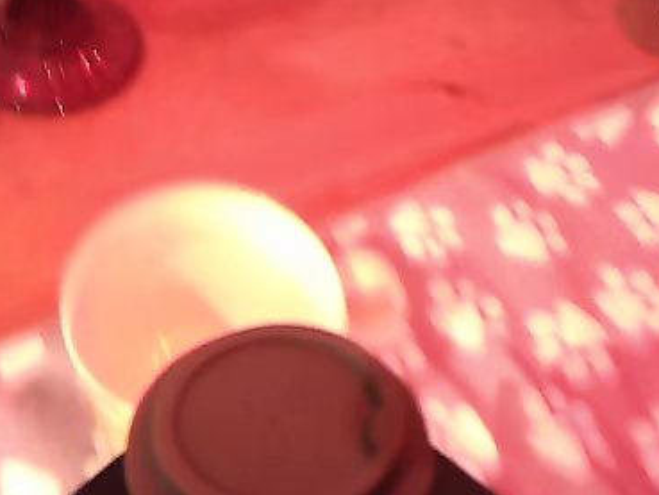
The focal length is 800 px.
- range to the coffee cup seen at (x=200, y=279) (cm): 27.3
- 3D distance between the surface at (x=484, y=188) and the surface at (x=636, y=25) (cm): 16.0
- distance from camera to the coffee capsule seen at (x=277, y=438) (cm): 8.8
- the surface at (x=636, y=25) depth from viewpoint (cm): 45.7
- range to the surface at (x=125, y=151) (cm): 36.2
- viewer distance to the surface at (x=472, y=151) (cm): 38.7
